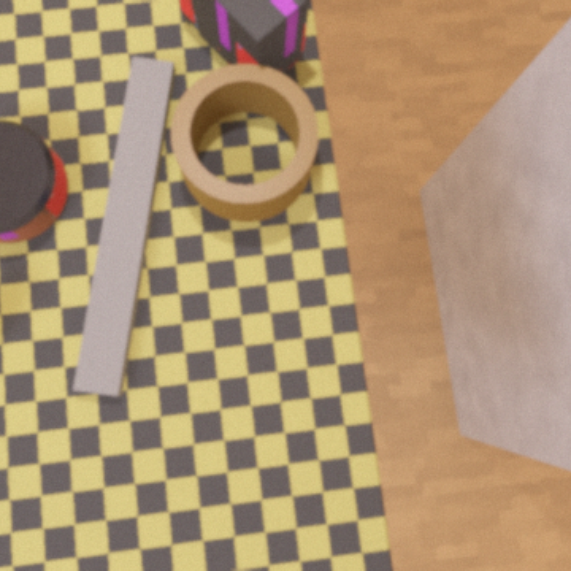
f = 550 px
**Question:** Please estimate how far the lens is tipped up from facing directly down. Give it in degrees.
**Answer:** 9 degrees.

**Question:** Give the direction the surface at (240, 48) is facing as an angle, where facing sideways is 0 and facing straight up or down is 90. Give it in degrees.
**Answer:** 0 degrees.

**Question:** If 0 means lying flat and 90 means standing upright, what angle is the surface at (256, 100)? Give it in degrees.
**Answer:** 90 degrees.

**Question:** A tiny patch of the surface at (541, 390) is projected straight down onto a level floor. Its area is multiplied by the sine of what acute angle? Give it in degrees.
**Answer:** 0 degrees.

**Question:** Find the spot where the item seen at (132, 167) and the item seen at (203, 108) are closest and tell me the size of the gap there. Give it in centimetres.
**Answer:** 1.5cm.

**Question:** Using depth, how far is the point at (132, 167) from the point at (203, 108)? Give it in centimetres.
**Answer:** 6.9cm.

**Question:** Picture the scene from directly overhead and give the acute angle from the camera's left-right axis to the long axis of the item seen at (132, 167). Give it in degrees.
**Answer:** 83 degrees.

